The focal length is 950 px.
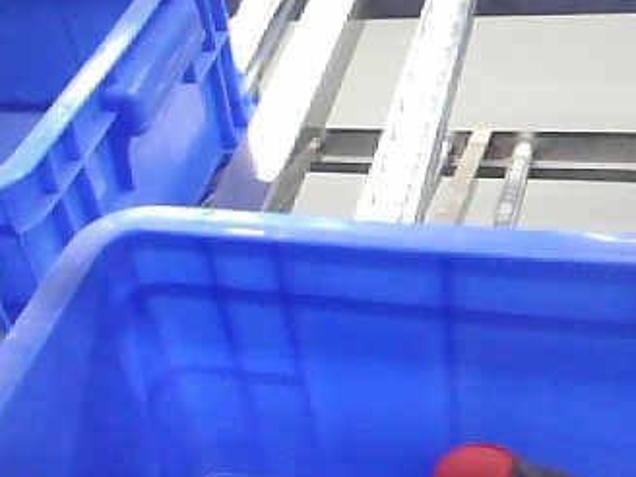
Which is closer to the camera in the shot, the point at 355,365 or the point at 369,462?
the point at 355,365

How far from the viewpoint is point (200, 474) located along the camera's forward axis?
0.445 m

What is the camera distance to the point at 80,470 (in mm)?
346

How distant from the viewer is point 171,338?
39.3 centimetres

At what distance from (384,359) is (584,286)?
86 mm

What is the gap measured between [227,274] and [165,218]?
0.032 m

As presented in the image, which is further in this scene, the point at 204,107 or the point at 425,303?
the point at 204,107

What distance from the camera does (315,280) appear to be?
35.2 cm

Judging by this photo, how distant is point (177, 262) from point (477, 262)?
0.115 meters

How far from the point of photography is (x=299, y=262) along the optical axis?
0.348m

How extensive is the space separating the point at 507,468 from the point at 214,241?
136 mm

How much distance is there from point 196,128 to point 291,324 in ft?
0.829

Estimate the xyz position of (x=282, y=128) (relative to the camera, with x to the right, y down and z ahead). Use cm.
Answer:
(-2.5, -7.5, 65.9)

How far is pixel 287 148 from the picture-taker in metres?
0.642

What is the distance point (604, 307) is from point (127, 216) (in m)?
0.177

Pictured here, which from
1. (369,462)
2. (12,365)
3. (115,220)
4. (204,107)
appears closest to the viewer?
(12,365)

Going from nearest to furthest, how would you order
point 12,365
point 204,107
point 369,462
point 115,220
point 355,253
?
point 12,365 → point 355,253 → point 115,220 → point 369,462 → point 204,107

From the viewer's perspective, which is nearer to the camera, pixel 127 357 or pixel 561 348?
pixel 561 348

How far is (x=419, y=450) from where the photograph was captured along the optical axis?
0.403m

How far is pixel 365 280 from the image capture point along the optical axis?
13.61 inches

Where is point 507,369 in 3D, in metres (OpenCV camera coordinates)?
(0.071, 0.049, 0.357)

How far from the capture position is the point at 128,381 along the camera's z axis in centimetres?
38.0

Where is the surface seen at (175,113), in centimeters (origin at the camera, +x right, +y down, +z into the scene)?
(-8.3, -7.3, 55.6)
